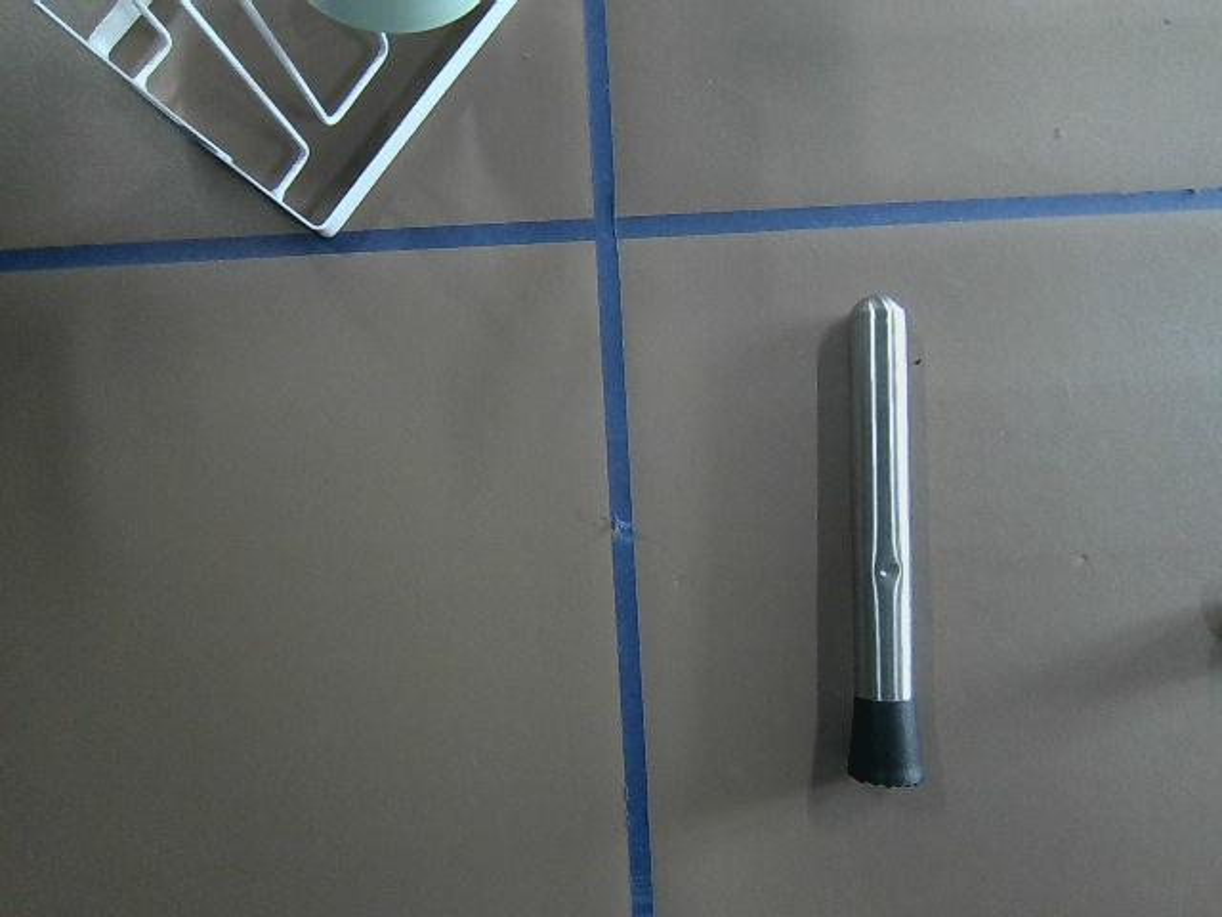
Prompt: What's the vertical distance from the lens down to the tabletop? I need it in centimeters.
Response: 39.6

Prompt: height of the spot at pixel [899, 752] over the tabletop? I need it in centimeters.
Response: 2.2

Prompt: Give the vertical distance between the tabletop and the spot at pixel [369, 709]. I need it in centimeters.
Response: 0.0

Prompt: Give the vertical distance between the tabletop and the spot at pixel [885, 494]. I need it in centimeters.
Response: 1.7

